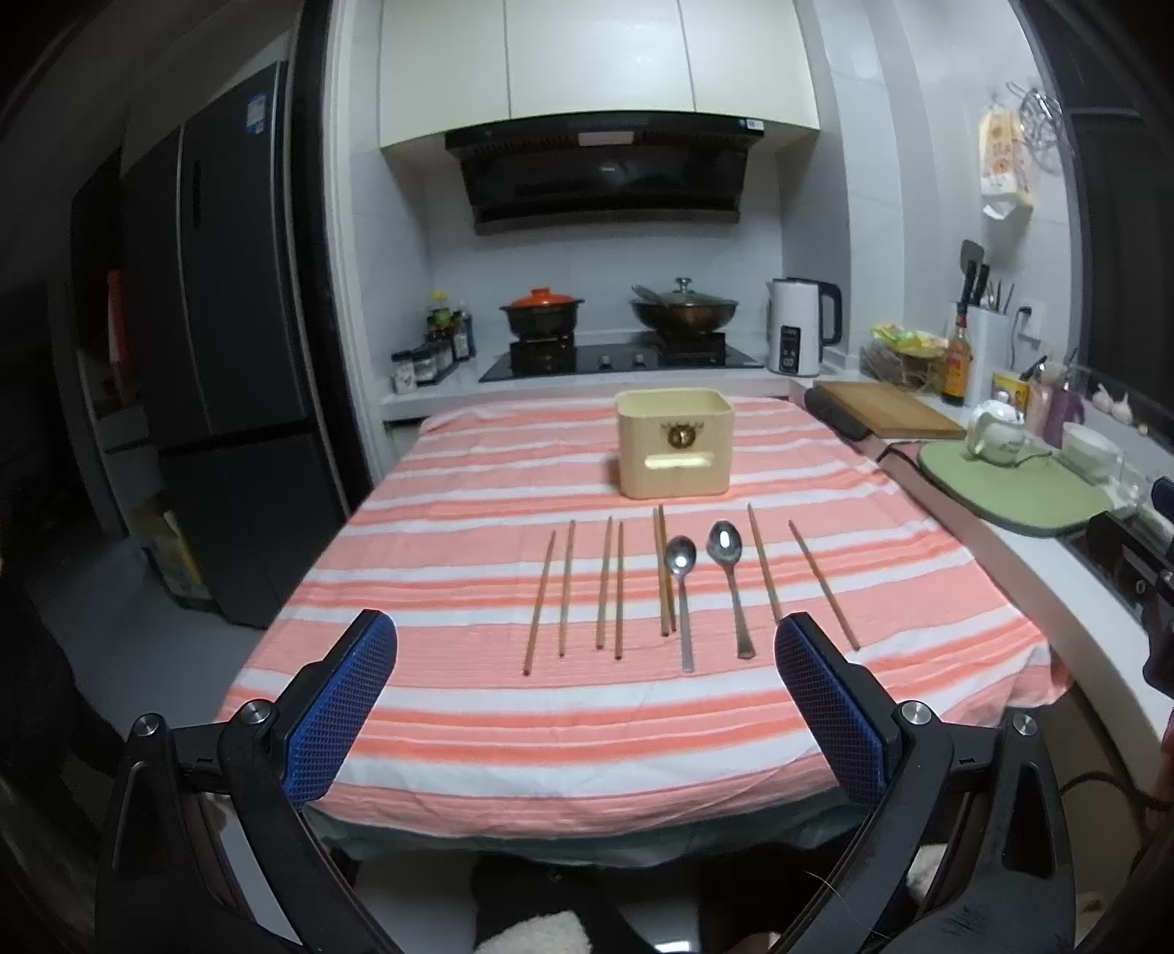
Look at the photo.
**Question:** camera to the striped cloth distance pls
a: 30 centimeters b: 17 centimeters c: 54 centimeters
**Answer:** a

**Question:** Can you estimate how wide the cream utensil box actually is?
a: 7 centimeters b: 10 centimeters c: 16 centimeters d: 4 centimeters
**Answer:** c

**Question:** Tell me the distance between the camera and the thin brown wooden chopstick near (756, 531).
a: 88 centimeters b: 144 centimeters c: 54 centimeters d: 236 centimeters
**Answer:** c

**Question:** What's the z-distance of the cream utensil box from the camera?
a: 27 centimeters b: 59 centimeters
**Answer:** b

